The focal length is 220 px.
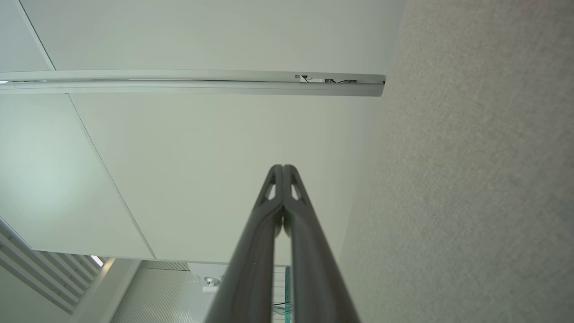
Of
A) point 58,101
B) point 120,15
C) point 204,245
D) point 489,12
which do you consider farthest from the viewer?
point 204,245

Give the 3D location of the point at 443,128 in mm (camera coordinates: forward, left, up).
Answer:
(200, -147, 27)

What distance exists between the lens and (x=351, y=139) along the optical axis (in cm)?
73.6

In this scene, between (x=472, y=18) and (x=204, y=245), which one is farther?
(x=204, y=245)

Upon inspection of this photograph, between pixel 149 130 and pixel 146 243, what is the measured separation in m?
0.68

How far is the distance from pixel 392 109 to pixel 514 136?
195 mm

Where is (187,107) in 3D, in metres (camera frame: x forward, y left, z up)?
(0.692, 0.309, 0.162)

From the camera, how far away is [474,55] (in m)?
0.17

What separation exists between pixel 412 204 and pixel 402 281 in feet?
0.33

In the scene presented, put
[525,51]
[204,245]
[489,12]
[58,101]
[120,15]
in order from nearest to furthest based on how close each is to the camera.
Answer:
[525,51] < [489,12] < [120,15] < [58,101] < [204,245]

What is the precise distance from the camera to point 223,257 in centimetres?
114.3

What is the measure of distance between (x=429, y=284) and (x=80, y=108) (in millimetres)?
990

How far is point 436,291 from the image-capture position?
0.20 meters

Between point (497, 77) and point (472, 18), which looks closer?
point (497, 77)

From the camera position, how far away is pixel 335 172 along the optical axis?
82.0 centimetres

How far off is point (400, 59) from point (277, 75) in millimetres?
396

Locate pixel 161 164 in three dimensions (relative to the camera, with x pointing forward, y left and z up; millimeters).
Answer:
(816, 461, -22)

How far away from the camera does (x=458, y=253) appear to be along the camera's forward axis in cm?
17.5

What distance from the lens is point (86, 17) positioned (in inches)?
21.97

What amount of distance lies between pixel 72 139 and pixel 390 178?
1.03 metres

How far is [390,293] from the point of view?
0.29 m

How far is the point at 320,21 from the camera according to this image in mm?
553
